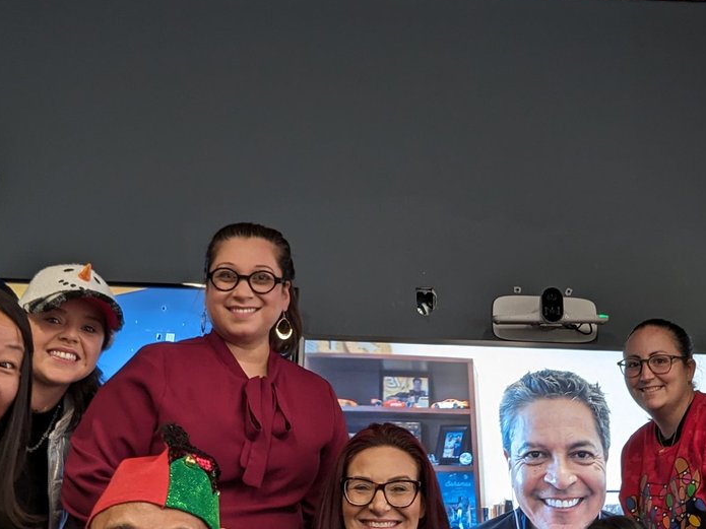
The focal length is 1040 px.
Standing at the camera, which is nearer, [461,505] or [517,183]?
[461,505]

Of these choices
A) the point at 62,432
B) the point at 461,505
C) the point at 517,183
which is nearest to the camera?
the point at 62,432

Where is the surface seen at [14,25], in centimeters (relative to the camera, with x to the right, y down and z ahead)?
(-119, -84, 376)

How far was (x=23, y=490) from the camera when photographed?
84.8 inches

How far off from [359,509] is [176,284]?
140 cm

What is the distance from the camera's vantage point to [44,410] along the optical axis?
2.43m

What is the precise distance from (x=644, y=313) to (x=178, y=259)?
5.18ft

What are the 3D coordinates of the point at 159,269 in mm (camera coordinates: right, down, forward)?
(-637, 17, 3490)

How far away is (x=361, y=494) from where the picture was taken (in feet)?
7.05

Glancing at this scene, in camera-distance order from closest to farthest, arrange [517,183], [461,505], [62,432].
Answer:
[62,432]
[461,505]
[517,183]

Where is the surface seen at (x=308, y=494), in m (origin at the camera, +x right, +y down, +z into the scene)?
(-0.10, 0.50, 2.28)

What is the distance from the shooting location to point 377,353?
3.25m

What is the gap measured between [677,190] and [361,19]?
51.1 inches

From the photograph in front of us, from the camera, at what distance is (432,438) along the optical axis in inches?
124

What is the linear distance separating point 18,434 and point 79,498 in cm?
19

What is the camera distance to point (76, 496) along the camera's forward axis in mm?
2077

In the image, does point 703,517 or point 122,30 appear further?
point 122,30

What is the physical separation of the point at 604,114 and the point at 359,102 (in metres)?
0.89

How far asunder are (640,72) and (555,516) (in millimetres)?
1695

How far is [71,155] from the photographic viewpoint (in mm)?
3616

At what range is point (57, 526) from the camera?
2243 mm

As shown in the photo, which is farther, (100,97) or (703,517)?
(100,97)

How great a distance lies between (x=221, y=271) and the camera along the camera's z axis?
7.41ft
